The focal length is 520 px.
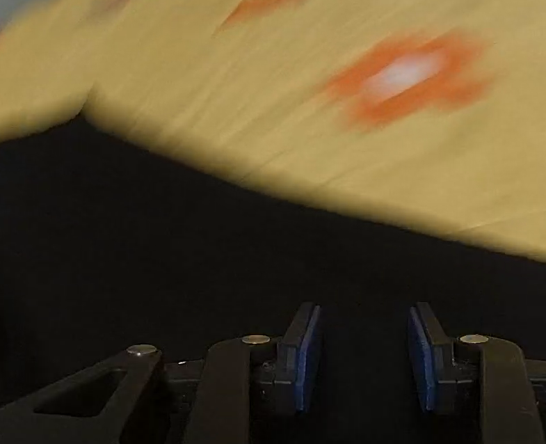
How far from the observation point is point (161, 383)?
3.61 inches

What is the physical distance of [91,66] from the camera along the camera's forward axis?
1.504 ft

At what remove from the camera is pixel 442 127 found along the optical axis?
9.99 inches

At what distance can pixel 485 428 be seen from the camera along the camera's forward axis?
0.206 ft

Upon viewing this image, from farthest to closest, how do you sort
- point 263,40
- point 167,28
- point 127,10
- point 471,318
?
point 127,10
point 167,28
point 263,40
point 471,318

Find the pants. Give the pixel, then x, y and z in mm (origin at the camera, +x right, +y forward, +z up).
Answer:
(302, 257), at (11, 201, -14)

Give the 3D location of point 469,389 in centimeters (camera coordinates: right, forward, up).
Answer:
(3.6, 8.9, -3.2)

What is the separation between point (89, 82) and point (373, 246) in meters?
0.341

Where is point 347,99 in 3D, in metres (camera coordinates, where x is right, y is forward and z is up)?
(0.043, 0.296, 0.071)

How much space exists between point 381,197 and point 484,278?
0.250ft

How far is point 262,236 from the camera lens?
0.216 meters

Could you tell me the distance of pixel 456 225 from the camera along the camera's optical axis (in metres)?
0.210

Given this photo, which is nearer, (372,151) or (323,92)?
(372,151)

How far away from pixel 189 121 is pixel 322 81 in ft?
0.295

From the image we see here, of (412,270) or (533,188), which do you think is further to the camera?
(533,188)

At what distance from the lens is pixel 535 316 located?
15.2 cm

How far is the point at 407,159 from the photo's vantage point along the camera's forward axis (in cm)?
24.7

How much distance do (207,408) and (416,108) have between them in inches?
9.16
